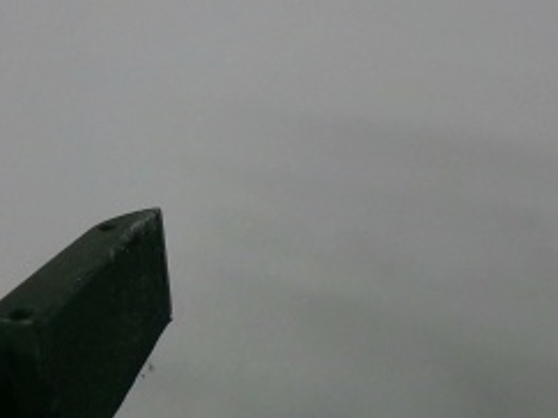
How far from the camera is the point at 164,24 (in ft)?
0.71

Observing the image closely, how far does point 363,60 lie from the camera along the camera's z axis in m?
0.19

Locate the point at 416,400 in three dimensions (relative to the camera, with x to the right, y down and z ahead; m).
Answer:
(0.033, 0.046, 0.118)

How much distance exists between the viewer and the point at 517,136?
0.16 metres

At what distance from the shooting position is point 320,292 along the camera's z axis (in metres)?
0.14

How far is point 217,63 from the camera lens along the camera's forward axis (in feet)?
0.65

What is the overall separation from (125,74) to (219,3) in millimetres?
55

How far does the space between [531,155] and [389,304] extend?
7.3 centimetres

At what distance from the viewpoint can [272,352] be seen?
0.13 meters

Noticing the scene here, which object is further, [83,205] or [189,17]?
[189,17]

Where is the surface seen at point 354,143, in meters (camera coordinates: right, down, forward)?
(0.026, -0.022, 0.166)

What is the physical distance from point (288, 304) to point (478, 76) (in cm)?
11.3

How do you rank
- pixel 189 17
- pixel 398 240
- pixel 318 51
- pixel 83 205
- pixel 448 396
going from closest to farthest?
pixel 448 396
pixel 398 240
pixel 83 205
pixel 318 51
pixel 189 17

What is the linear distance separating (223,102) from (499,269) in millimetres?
111

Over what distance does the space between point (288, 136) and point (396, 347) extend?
80 millimetres

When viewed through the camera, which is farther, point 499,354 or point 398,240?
point 398,240

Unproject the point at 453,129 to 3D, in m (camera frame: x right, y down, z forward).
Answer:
(0.060, -0.027, 0.165)

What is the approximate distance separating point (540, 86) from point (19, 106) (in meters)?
0.19

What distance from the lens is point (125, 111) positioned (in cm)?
18.7

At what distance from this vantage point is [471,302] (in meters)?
0.13

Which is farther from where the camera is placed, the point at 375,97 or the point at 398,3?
the point at 398,3

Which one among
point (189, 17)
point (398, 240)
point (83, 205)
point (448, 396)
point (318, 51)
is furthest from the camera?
point (189, 17)

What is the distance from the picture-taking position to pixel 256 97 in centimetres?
18.4
